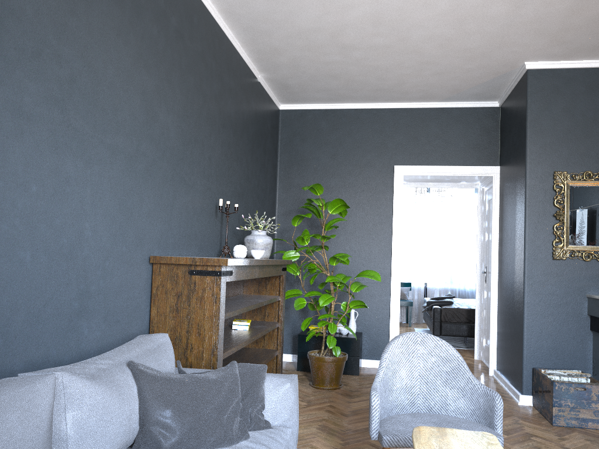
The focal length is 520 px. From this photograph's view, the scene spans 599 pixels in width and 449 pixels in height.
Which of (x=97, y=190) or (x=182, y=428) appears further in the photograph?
(x=97, y=190)

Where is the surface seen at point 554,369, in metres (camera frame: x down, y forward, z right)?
(1.13, 4.29, 2.11)

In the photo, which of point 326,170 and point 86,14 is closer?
point 86,14

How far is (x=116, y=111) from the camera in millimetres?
2523

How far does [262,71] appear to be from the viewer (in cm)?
508

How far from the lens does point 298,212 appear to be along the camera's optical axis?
607 cm

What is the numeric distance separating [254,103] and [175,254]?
229 centimetres

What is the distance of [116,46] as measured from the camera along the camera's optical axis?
251 cm

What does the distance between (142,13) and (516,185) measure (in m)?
3.66

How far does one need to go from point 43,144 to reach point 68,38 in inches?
18.8

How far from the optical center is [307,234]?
4.80 m

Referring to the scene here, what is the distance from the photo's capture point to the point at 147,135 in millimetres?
2852

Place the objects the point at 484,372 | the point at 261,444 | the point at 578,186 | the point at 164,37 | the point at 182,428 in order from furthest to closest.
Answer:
1. the point at 484,372
2. the point at 578,186
3. the point at 164,37
4. the point at 261,444
5. the point at 182,428

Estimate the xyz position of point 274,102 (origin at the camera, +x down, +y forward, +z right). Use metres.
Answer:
(-1.48, 5.88, -0.29)

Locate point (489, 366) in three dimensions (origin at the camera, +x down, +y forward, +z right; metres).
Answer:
(1.45, 5.61, 2.05)

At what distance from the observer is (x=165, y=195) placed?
10.2 ft

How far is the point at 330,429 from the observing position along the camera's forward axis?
143 inches

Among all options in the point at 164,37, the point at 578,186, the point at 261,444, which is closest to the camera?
the point at 261,444

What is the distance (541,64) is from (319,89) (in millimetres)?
2146

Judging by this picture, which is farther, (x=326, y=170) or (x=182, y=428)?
(x=326, y=170)

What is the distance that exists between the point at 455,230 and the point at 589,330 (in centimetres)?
583

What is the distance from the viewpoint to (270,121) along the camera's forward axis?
5731 millimetres

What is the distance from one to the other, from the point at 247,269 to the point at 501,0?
99.0 inches
